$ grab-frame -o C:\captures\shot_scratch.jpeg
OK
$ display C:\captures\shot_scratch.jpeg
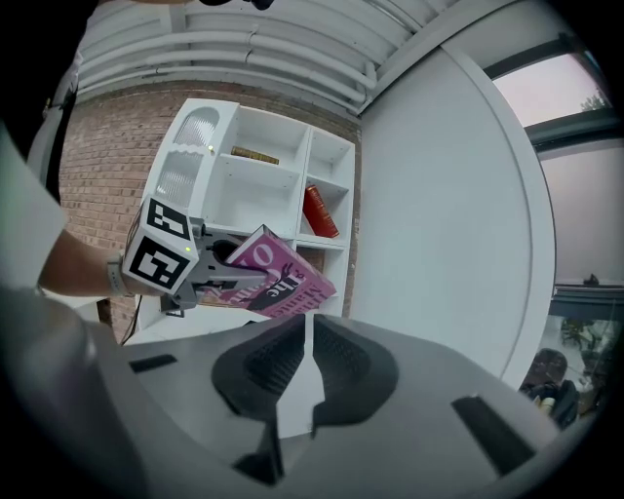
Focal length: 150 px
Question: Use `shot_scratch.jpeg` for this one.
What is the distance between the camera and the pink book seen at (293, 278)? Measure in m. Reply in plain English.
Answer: The pink book seen at (293, 278) is at a depth of 0.27m.

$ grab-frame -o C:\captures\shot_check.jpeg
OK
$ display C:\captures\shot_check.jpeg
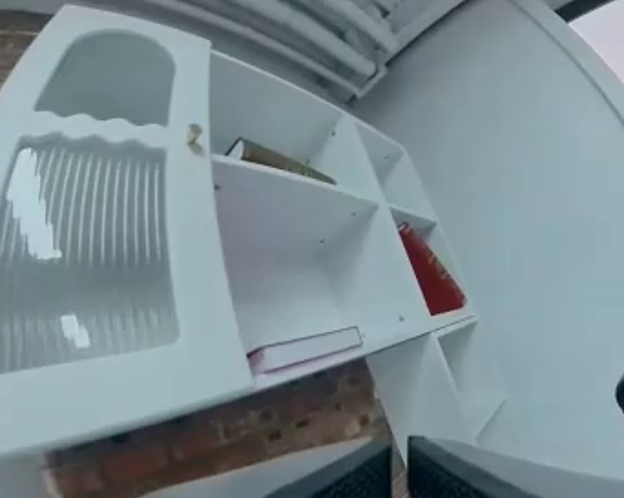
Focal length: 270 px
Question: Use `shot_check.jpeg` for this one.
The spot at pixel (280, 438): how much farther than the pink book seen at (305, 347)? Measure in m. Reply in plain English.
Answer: Depth-wise, the spot at pixel (280, 438) exceeds the pink book seen at (305, 347) by 0.19m.

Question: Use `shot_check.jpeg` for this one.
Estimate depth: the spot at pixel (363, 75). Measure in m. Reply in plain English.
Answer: The z-distance from the camera to the spot at pixel (363, 75) is 1.30m.

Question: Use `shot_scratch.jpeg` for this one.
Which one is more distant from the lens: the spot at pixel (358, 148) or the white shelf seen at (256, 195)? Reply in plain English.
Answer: Ranking the spot at pixel (358, 148) and the white shelf seen at (256, 195) by depth, the farther comes out as the spot at pixel (358, 148).

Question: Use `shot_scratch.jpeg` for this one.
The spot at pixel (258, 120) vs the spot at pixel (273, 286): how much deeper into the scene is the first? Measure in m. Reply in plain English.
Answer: Relative to the camera, the spot at pixel (258, 120) is deeper than the spot at pixel (273, 286) by 0.38m.

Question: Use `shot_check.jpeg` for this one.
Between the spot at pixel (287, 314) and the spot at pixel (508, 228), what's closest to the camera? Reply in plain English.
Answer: Weighing the spot at pixel (287, 314) against the spot at pixel (508, 228) for camera distance, the nearer is the spot at pixel (287, 314).

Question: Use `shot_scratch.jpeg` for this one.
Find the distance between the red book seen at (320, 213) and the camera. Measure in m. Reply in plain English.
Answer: The red book seen at (320, 213) lies at roughly 0.70m from the camera.

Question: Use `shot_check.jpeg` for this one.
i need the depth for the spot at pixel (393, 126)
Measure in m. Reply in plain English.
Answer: The spot at pixel (393, 126) has a depth from the camera of 1.41m.

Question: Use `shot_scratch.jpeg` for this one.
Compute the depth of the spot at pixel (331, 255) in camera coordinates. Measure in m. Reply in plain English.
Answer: The picture puts the spot at pixel (331, 255) at a depth of 0.87m.

